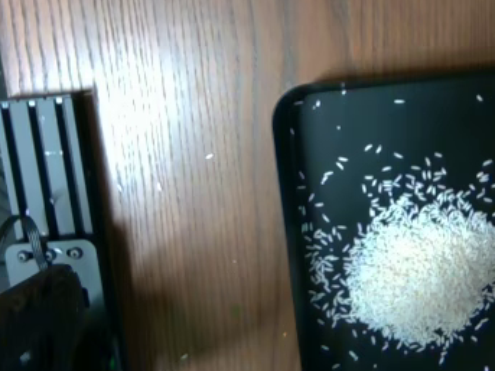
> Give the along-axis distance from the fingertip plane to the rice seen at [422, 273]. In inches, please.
Still 7.9 in.
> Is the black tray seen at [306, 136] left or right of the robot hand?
Right, as far as I can tell.
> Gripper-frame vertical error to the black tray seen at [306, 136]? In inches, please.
It's 3.5 in down.
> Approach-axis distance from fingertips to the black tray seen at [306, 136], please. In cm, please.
23.6 cm from the fingertips.
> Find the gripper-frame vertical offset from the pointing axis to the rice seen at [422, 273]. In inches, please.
You'd move 7.5 in down.
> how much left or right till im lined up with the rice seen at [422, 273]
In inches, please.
It's 4.1 in right.
